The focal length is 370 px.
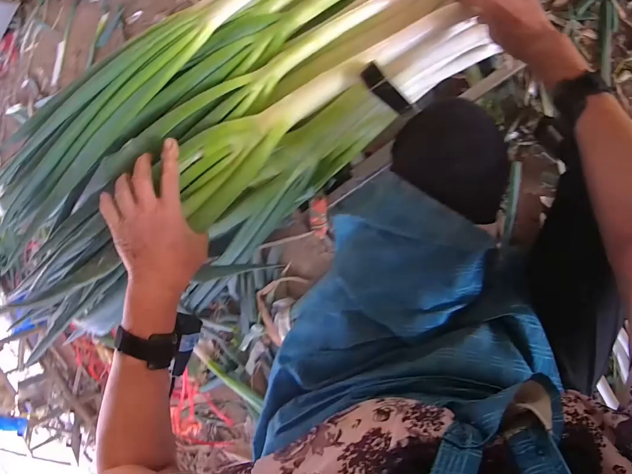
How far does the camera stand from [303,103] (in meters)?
0.368

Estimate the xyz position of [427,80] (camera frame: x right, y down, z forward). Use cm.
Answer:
(16.9, -22.3, 48.3)

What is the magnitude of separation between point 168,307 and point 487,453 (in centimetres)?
31.0

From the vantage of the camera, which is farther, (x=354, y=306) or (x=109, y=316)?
(x=109, y=316)

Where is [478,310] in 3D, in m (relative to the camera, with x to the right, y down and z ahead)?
(0.168, 0.075, 0.342)

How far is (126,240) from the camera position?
0.342 meters

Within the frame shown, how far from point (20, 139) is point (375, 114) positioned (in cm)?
57.0

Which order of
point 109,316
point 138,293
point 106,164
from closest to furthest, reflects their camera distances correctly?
1. point 138,293
2. point 106,164
3. point 109,316

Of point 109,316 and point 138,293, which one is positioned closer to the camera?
point 138,293

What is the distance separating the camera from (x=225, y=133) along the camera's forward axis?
1.216 feet

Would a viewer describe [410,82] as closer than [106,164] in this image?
No

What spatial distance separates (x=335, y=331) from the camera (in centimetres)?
35.1

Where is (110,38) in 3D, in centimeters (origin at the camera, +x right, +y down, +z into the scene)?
(-75.4, -75.4, 106.5)

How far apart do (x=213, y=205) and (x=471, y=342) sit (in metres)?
0.300

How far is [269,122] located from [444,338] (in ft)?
0.915

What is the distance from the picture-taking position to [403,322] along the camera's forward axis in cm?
32.6

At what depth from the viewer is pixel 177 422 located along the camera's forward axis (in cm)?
113.8

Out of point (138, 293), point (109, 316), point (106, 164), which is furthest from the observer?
point (109, 316)

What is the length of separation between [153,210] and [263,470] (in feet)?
0.880

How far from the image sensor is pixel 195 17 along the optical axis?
37.8 cm

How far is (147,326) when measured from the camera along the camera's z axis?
317mm

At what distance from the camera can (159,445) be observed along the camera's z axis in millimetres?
294

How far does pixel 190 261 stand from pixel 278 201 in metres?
0.191
